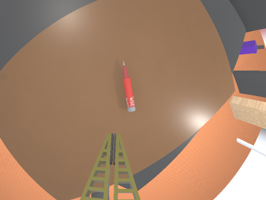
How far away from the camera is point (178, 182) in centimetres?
149.2

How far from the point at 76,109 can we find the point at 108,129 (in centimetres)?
7.4

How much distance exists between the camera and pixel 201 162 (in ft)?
5.070

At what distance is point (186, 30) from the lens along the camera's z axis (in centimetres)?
24.1

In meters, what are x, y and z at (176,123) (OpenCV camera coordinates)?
(0.103, 0.056, 0.269)

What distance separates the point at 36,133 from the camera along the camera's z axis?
0.192m

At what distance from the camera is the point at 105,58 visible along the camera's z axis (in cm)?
20.9

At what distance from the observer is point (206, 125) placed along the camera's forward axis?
1.413 meters

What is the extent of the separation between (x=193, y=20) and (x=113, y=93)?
11.03 inches

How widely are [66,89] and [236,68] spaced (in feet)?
7.666

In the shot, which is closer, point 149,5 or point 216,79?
point 149,5

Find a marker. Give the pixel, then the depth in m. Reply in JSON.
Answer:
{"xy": [128, 90], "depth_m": 0.214}

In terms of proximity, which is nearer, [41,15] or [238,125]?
[41,15]

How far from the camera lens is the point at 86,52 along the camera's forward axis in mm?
198

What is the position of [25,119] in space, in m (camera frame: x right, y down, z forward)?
(-0.227, 0.042, 0.181)

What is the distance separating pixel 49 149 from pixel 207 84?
1.373 ft

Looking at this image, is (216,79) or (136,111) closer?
(136,111)

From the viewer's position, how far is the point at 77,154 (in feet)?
0.727
